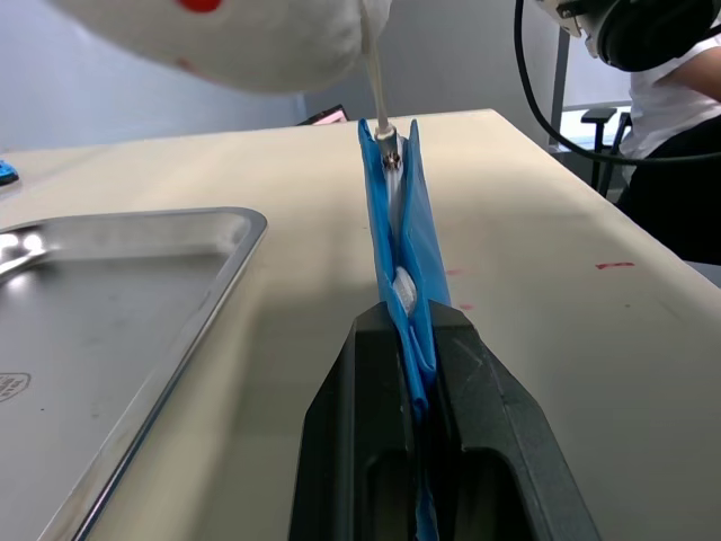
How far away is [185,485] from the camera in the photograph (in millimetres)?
147

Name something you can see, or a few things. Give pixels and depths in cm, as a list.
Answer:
- pack [398, 213]: 10.9 cm

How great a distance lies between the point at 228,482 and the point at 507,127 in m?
0.517

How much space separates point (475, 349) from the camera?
0.233 ft

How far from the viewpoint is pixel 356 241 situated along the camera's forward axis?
296 mm

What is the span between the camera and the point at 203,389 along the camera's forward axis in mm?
187

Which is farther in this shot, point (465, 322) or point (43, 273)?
point (43, 273)

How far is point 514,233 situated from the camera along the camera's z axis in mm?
286

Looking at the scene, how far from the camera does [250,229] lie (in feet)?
0.944

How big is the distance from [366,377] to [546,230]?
25.5 cm

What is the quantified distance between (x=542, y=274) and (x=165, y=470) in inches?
7.87

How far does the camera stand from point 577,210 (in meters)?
0.308

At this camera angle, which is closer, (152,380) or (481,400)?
(481,400)

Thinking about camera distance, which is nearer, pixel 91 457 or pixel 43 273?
pixel 91 457

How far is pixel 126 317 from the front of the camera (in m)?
0.248

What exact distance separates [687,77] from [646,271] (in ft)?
3.092

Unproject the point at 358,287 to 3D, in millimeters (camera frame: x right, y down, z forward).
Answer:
(0, 10, 245)

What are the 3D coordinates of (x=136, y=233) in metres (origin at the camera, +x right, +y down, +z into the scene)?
(-0.164, -0.027, 0.324)
